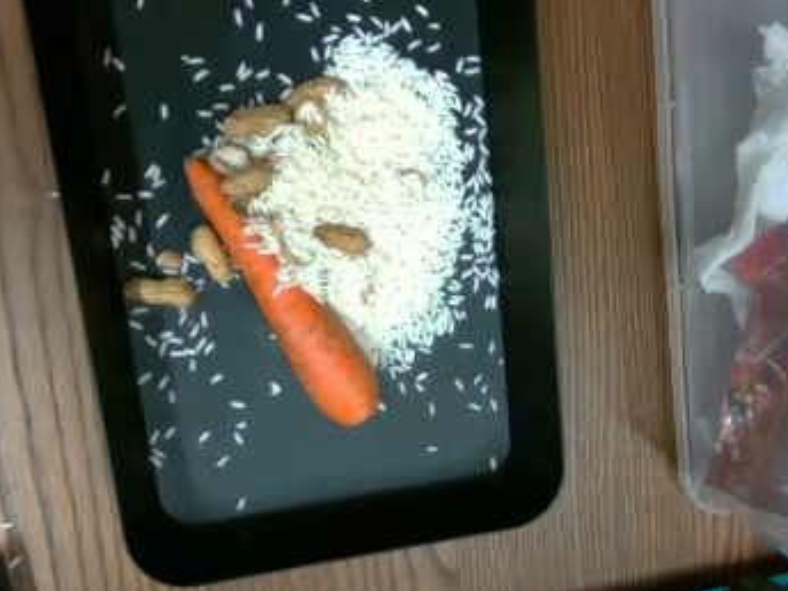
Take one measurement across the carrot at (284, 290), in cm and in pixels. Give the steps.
Real size ≈ 12.7 cm
Edge pixels: (203, 160), (366, 421)
Apparent size = sqrt((366 - 203)^2 + (421 - 160)^2) = 308 px
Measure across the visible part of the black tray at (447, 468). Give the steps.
Real size ≈ 20.5 cm
Edge pixels: (75, 257), (545, 225)
Apparent size = sqrt((545 - 75)^2 + (257 - 225)^2) = 471 px
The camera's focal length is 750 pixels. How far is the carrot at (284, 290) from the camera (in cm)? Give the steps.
Distance = focal length * real size / apparent size = 750 * 12.7 / 308 = 30.9 cm
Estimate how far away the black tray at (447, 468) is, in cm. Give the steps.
Distance = focal length * real size / apparent size = 750 * 20.5 / 471 = 32.6 cm
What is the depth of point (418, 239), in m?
0.325
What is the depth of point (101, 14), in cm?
29.2
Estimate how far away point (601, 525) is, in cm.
37.6
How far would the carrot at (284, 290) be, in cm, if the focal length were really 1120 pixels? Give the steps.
Distance = focal length * real size / apparent size = 1120 * 12.7 / 308 = 46.2 cm
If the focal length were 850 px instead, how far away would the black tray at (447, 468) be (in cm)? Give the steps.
Distance = focal length * real size / apparent size = 850 * 20.5 / 471 = 37.0 cm
